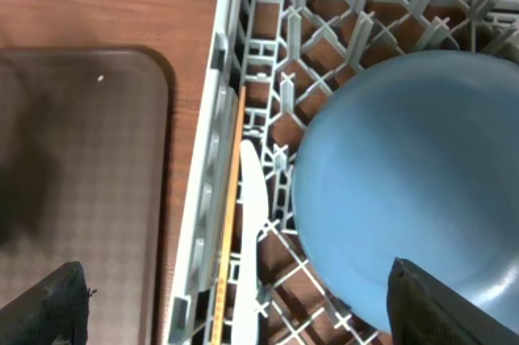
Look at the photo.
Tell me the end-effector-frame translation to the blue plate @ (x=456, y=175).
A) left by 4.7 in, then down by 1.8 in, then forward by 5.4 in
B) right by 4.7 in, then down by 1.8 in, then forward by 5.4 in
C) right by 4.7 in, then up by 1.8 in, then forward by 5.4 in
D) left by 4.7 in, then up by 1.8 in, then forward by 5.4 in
B) right by 4.7 in, then down by 1.8 in, then forward by 5.4 in
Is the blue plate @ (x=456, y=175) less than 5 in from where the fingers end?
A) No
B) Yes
A) No
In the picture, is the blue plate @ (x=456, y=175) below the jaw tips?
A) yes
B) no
B) no
